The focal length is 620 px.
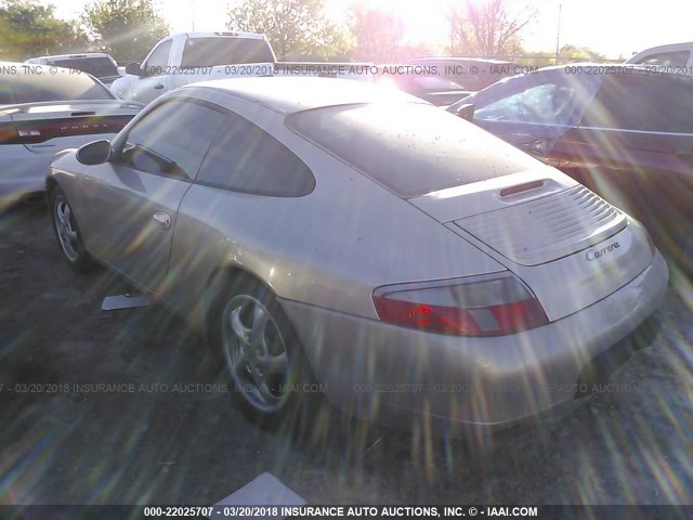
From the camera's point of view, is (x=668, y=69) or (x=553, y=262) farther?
(x=668, y=69)

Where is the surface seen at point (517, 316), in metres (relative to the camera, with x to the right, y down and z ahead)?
(0.60, 0.20, 2.18)

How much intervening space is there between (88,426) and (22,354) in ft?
3.02

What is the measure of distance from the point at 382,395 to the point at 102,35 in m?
36.2

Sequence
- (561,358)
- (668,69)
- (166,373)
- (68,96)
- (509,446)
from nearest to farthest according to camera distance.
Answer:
(561,358) < (509,446) < (166,373) < (668,69) < (68,96)

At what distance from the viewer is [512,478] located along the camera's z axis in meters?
2.55

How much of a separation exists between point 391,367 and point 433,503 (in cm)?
63

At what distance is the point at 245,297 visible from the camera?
2.74 metres

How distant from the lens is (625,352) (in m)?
2.51

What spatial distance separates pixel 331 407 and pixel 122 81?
1102 cm

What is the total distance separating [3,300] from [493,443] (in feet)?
11.7

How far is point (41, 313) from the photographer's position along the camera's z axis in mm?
4062

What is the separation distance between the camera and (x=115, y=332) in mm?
3828

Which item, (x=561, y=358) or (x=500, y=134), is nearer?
(x=561, y=358)

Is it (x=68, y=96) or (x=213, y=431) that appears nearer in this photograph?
(x=213, y=431)

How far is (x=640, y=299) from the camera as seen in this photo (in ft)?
8.43

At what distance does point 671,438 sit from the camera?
9.07ft

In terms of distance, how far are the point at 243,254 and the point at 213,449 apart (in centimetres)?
89

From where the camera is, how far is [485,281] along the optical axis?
7.28ft

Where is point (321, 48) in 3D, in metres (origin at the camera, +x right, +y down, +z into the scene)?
(-1.47, -12.26, 35.69)

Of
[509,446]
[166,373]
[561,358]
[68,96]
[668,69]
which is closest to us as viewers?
[561,358]

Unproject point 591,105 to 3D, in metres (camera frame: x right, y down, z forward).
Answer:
(1.84, -1.15, 4.61)

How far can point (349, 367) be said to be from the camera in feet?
7.64
